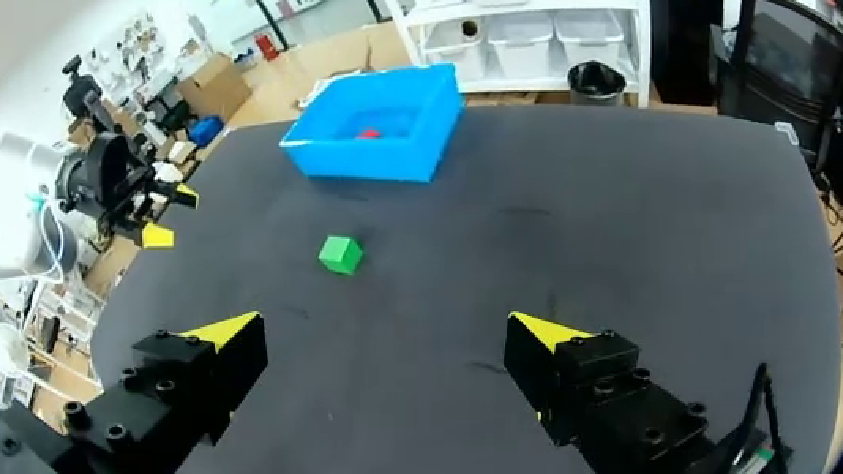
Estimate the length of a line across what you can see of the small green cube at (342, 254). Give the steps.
Real size ≈ 4.4 cm
Endpoints: (322, 244), (359, 263)
Apparent size = √((359 − 322)² + (263 − 244)²) = 42 px
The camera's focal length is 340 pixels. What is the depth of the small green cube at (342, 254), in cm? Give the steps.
Depth = focal length × real size / apparent size = 340 × 4.4 / 42 = 35.6 cm
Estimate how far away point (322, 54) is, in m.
3.091
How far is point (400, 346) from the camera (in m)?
0.279
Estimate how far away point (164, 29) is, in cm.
322.0
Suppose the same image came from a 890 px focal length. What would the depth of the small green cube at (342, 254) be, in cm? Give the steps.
Depth = focal length × real size / apparent size = 890 × 4.4 / 42 = 93.2 cm
